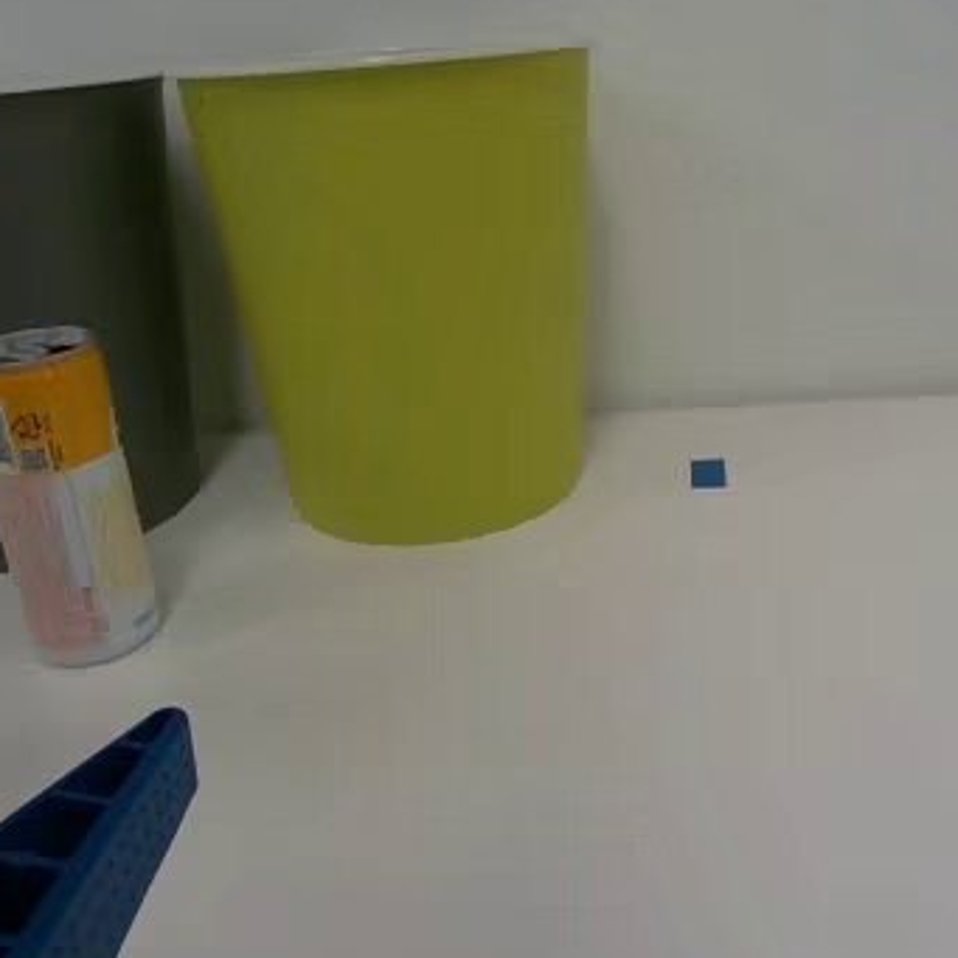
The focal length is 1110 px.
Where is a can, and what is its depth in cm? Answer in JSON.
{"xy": [43, 428], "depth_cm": 42.1}
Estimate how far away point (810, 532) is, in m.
0.538
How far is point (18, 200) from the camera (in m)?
0.483
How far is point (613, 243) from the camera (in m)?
0.677
